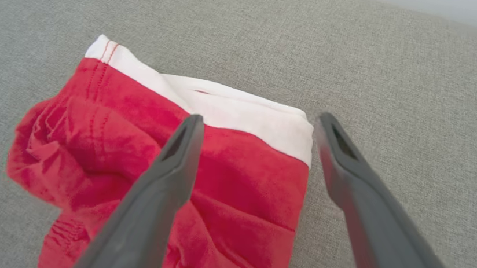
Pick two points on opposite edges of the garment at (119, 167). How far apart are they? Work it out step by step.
True span ≈ 16.9 cm
Edge pixels: (12, 144), (300, 208)
Span in the image = √((300 − 12)² + (208 − 144)²) = 295 px
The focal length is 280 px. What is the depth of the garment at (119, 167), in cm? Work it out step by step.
Distance = focal length × true span / span in the image = 280 × 16.9 / 295 = 16.0 cm
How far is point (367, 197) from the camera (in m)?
0.074
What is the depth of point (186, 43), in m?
0.271
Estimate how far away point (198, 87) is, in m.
0.198
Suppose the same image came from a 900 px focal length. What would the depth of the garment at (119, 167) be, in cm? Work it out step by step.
Distance = focal length × true span / span in the image = 900 × 16.9 / 295 = 51.6 cm
